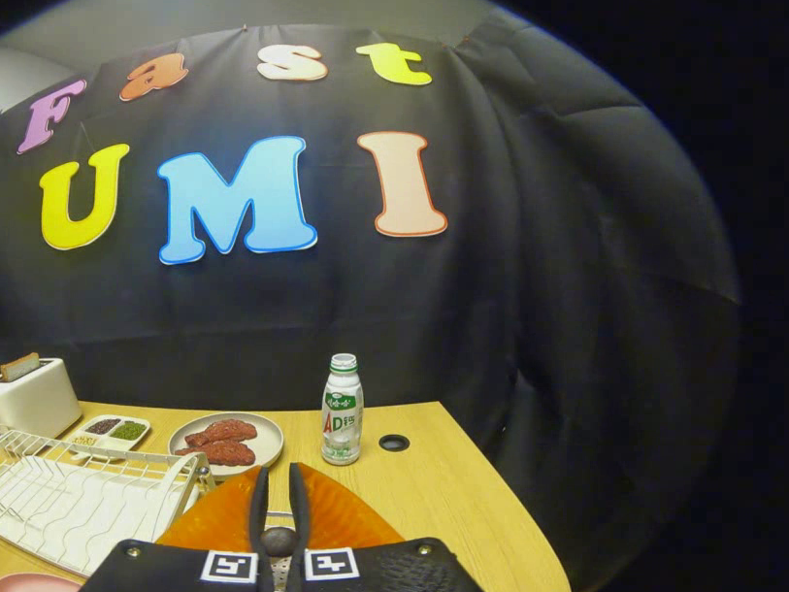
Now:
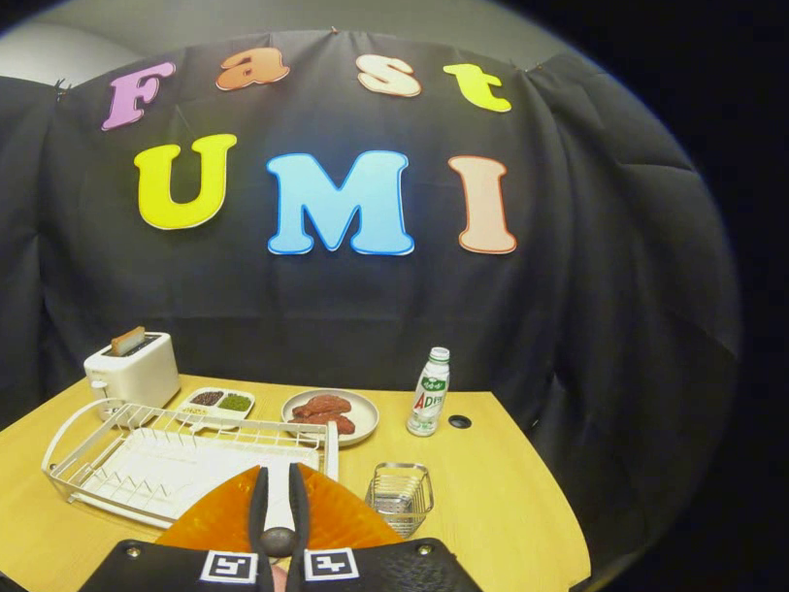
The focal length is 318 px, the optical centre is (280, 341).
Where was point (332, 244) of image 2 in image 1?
[224, 246]
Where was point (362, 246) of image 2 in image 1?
[257, 245]
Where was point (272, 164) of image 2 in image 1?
[162, 168]
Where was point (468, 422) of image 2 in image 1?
[405, 443]
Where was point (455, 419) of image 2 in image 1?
[389, 440]
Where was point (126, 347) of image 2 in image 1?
[15, 374]
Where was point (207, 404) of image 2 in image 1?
[100, 432]
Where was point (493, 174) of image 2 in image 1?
[411, 148]
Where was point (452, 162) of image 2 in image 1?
[361, 140]
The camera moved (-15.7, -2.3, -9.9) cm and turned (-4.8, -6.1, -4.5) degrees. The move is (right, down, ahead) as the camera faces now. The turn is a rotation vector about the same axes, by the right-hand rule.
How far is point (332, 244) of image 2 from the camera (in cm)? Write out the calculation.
Same point in image 1: (224, 246)
Lens distortion: too large to triangulate
Depth ≈ 73.3 cm
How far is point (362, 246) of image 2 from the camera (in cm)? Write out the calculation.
Same point in image 1: (257, 245)
Lens distortion: too large to triangulate
Depth ≈ 71.9 cm
